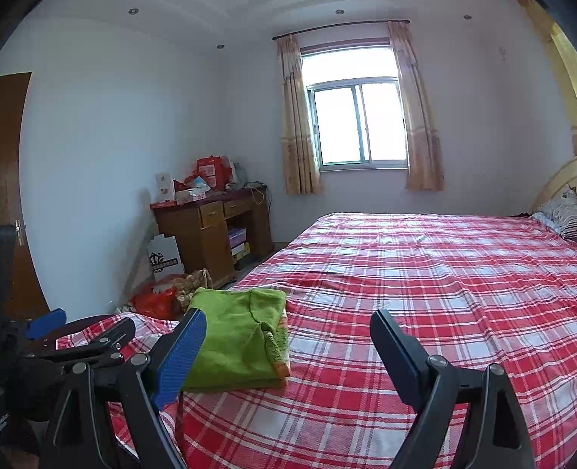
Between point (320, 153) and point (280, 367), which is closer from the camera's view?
point (280, 367)

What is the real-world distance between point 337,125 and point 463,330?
7.741 feet

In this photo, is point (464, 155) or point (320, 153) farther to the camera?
point (320, 153)

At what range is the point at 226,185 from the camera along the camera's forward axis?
2.392 metres

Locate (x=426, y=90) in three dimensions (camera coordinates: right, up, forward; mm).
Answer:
(1359, 1452, 1689)

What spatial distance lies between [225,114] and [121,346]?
3.012m

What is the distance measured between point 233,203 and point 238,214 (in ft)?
1.040

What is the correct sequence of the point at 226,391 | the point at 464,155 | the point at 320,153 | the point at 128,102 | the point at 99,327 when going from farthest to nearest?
the point at 320,153
the point at 464,155
the point at 128,102
the point at 99,327
the point at 226,391

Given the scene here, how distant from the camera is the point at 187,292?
1.540 metres

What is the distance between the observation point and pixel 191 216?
1.661 meters

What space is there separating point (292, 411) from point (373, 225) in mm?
1090

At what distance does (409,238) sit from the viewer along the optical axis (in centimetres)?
89.7

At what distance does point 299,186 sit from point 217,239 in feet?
3.362

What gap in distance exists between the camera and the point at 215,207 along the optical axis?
1.807m

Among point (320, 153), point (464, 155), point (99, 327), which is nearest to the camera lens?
point (99, 327)

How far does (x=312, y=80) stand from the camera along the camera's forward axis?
7.249 ft

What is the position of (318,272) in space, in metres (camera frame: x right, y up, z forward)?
(0.087, -0.109, 0.662)

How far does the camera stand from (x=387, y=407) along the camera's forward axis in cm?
22.5

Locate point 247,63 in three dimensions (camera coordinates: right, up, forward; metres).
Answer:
(-0.505, 2.153, 2.326)

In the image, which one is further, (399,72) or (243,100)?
(243,100)

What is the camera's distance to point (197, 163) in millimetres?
2261

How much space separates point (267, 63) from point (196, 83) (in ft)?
2.844

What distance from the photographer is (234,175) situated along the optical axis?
246.6 cm
